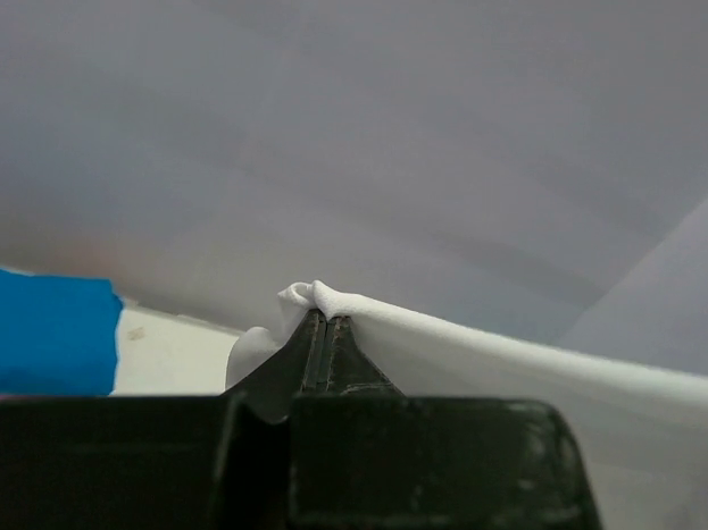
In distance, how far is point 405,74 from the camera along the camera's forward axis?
2.124 ft

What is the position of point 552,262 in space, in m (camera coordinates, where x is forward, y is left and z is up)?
(0.914, -0.406, 0.004)

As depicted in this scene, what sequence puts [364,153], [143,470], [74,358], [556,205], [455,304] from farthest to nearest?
1. [455,304]
2. [556,205]
3. [364,153]
4. [74,358]
5. [143,470]

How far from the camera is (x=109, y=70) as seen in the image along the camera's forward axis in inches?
23.03

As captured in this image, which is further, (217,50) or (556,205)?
(556,205)

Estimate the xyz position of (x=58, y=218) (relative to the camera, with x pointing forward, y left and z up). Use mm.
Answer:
(695, 470, 74)

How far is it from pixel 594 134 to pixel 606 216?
0.185 m

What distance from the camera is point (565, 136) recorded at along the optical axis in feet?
2.454

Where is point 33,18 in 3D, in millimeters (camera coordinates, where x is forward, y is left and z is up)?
(539, 392, 302)

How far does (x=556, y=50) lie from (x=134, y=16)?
0.582 meters

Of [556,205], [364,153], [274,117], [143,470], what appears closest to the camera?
[143,470]

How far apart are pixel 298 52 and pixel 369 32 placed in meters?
0.101

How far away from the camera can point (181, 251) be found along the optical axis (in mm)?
766

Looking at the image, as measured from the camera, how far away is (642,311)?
2.952 feet

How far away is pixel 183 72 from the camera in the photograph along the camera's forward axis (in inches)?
23.61

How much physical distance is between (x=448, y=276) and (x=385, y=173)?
0.271 meters

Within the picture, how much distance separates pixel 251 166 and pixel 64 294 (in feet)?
1.071

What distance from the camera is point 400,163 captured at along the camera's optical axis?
0.732 m

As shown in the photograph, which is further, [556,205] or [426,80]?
[556,205]

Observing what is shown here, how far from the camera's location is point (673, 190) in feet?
2.789

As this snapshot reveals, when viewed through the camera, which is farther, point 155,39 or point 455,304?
point 455,304

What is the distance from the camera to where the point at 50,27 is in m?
0.546

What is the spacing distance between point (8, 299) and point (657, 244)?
1137 millimetres
